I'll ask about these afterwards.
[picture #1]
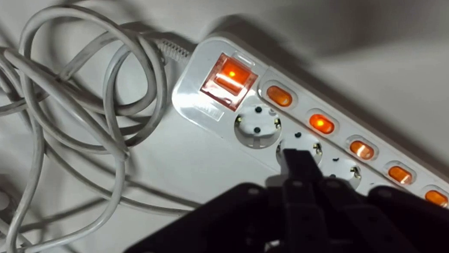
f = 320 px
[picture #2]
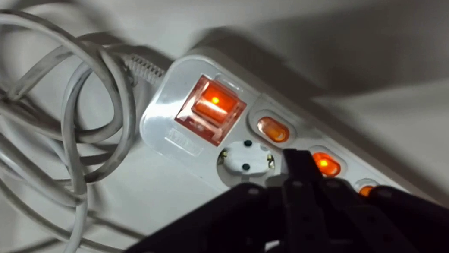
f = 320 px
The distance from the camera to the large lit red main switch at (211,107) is 20 cm.
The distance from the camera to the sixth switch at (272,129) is 20 cm.
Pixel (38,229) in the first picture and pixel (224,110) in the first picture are 28 cm apart.
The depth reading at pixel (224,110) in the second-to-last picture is 26 cm.
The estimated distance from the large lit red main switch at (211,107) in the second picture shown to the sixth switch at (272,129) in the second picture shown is 4 cm.
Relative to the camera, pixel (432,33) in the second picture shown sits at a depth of 20 cm.
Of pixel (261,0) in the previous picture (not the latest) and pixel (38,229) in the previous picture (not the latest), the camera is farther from pixel (38,229) in the previous picture (not the latest).
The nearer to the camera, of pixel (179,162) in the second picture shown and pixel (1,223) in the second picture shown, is pixel (179,162) in the second picture shown.
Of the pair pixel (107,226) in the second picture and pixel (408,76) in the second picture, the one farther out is pixel (107,226) in the second picture.
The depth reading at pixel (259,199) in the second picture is 12 cm.
